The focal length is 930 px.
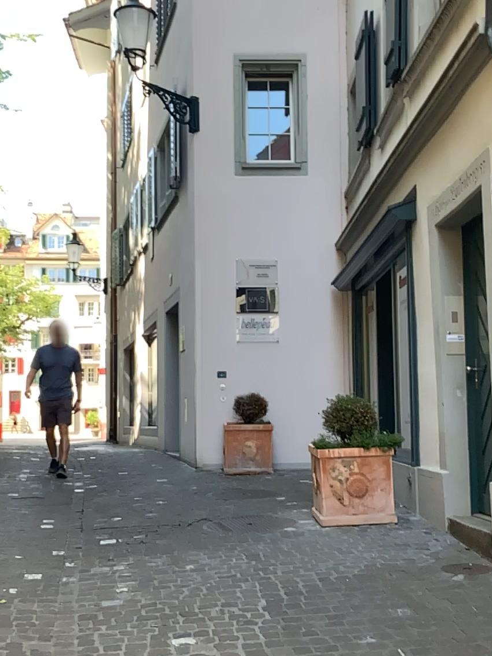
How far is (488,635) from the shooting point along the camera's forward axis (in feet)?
13.3

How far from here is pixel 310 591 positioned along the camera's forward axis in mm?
4847

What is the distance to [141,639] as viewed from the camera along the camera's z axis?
13.7ft

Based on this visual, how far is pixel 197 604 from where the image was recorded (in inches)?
185

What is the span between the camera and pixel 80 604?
4744mm

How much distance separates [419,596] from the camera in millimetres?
4668
